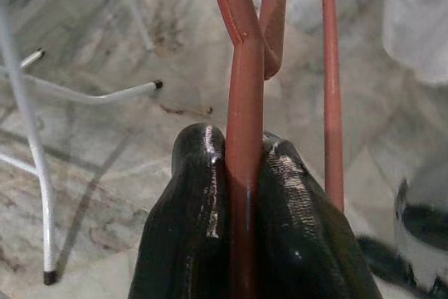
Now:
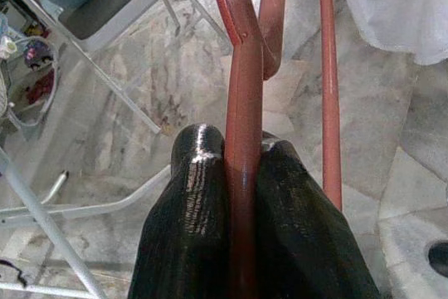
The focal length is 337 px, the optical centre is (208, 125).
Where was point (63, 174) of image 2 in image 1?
[38, 52]
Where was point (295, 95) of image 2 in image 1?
[294, 67]
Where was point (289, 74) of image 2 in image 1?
[296, 46]
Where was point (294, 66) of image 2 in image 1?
[303, 39]
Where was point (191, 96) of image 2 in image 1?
[195, 28]
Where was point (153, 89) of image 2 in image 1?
[159, 6]
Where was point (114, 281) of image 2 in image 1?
[59, 170]
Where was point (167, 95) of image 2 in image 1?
[171, 17]
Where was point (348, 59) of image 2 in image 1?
[355, 53]
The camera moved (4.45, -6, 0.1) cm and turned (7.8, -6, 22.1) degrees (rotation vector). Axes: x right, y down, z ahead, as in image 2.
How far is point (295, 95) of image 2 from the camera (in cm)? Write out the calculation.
Match in image 1: (294, 67)
Lens distortion: small
With the camera's turn undone = (294, 67) rotated by (-7.8, 6, -22.1) degrees = (310, 76)
Shift in y = 76 - 95 = -19 px
Pixels from centre = 76 - 125 = -49 px
Depth = (focal length * move down - pixels from centre * move ahead) / shift = (337 * (-6) - (-49) * 0.1) / (-19) = (-2022 - (-4.9)) / (-19) = -2017.1 / (-19) = 106.2 cm
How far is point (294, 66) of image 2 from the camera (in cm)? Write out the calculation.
Match in image 1: (303, 39)
Lens distortion: small
With the camera's turn undone = (303, 39) rotated by (-7.8, 6, -22.1) degrees = (307, 48)
Shift in y = 48 - 66 = -18 px
Pixels from centre = 48 - 125 = -77 px
Depth = (focal length * move down - pixels from centre * move ahead) / shift = (337 * (-6) - (-77) * 0.1) / (-18) = (-2022 - (-7.7)) / (-18) = -2014.3 / (-18) = 111.9 cm
